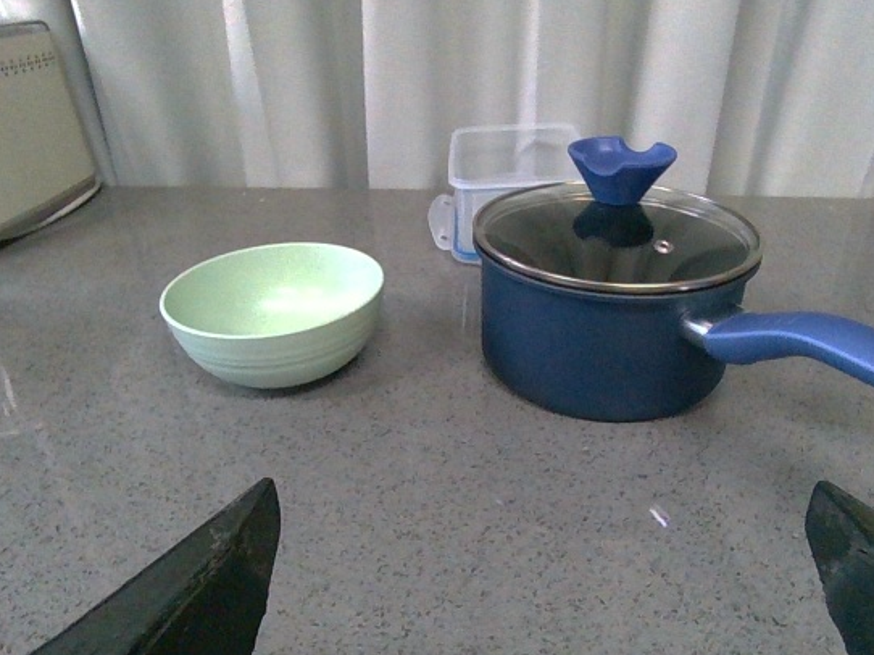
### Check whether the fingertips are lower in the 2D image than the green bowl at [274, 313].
yep

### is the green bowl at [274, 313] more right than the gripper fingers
nope

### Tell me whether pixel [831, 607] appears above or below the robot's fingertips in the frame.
below

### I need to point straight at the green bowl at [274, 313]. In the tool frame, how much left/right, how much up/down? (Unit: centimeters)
left: 15.3 / down: 13.4

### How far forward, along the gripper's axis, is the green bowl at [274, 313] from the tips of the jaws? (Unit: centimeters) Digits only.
33.1

